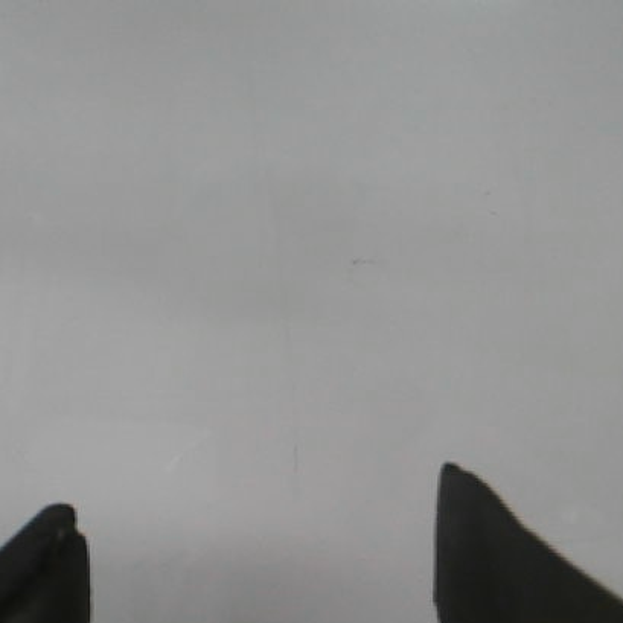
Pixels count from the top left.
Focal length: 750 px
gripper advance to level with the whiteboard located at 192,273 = 19.6 cm.
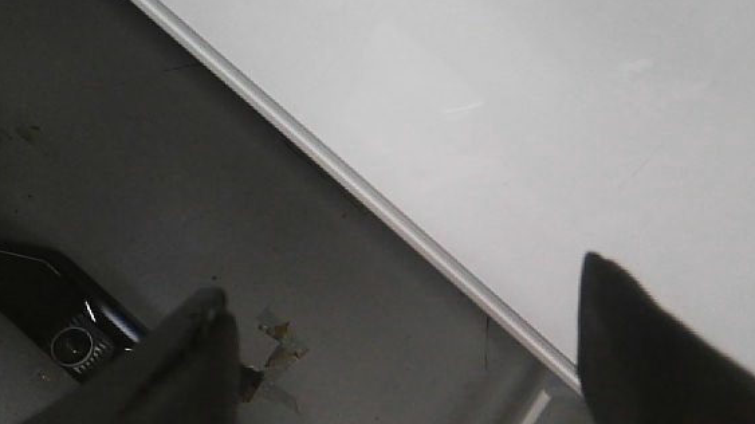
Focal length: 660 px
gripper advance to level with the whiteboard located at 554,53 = 26.9 cm.
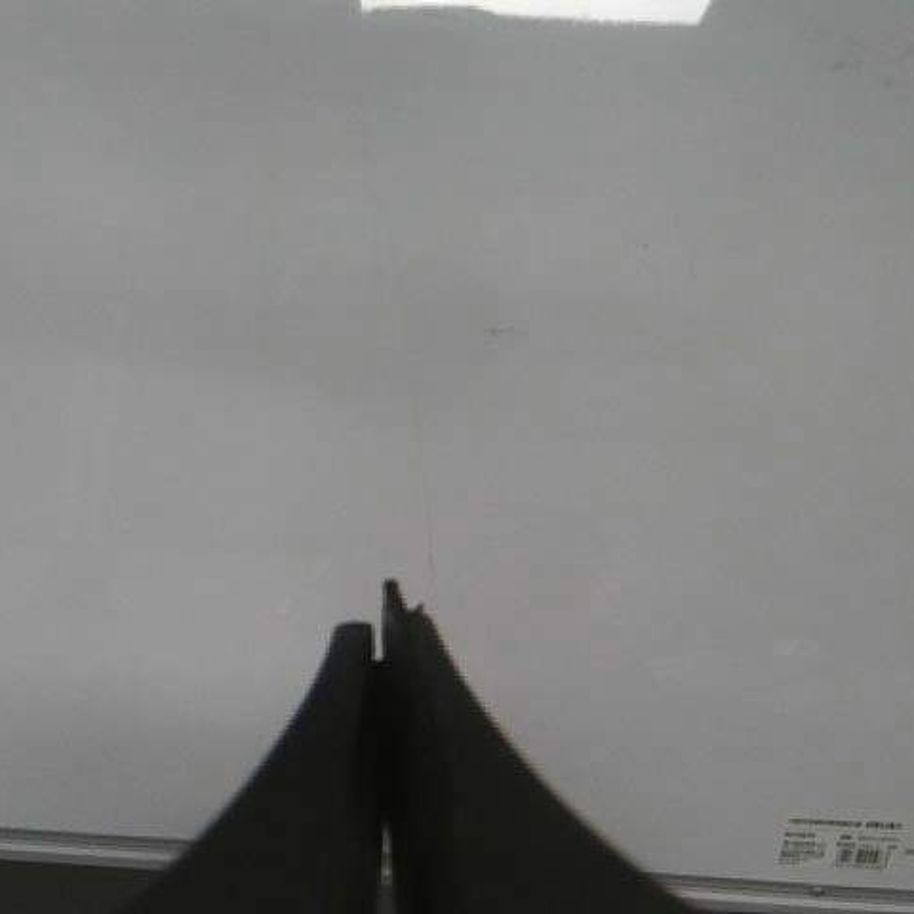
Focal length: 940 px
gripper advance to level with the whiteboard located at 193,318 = 21.5 cm.
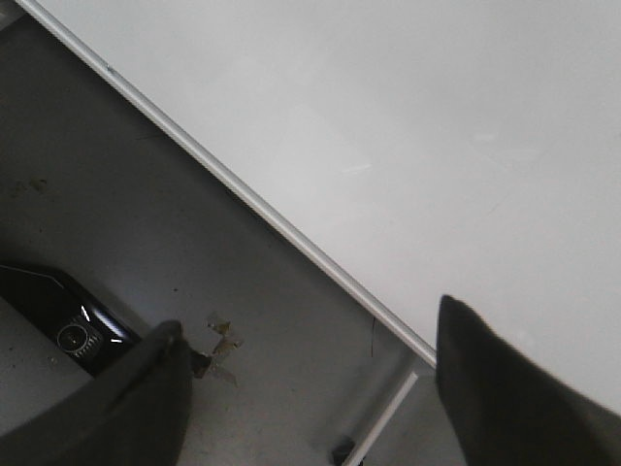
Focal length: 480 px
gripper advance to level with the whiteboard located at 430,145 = 26.2 cm.
